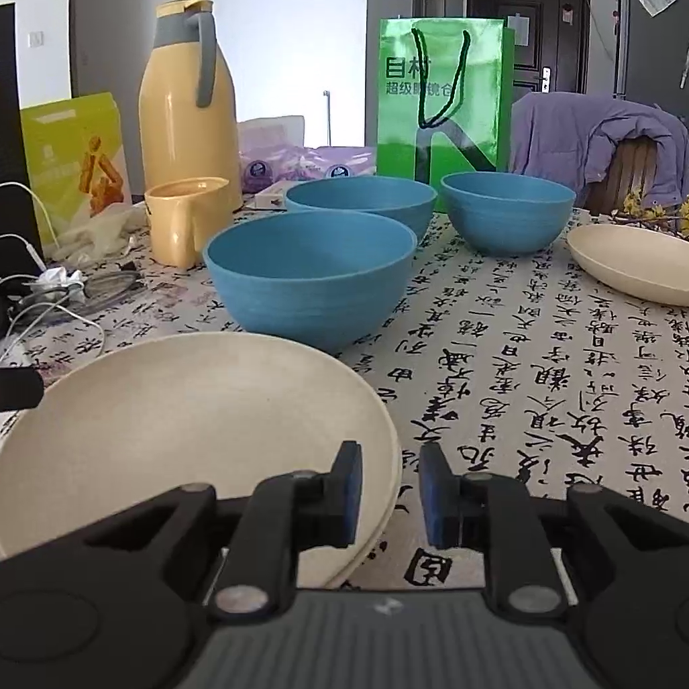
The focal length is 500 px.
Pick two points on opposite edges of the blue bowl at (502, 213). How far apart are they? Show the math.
Actual size ≈ 13.0 cm
Edge pixels: (447, 214), (571, 214)
Size in the image = 571 - 447 = 124 px
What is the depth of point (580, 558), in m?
0.073
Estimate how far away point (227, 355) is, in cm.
28.0
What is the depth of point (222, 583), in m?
0.058
